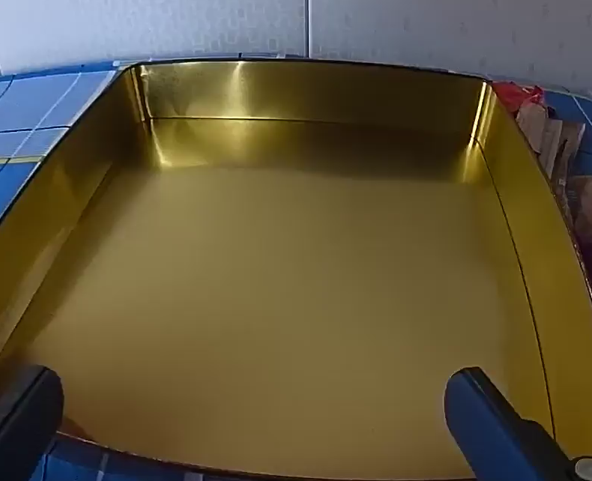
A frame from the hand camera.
What's the 3D distance the surface at (357, 64) to the wide gold tin box @ (512, 191)? -> Approx. 5.1 in.
What's the range from the camera to the wide gold tin box @ (512, 191)? -> Approx. 10.1 in.
Which is further into the scene, the surface at (515, 186) or the surface at (5, 28)? -> The surface at (5, 28).
What distance separates the surface at (150, 159) from the camera? -> Approx. 11.9 in.
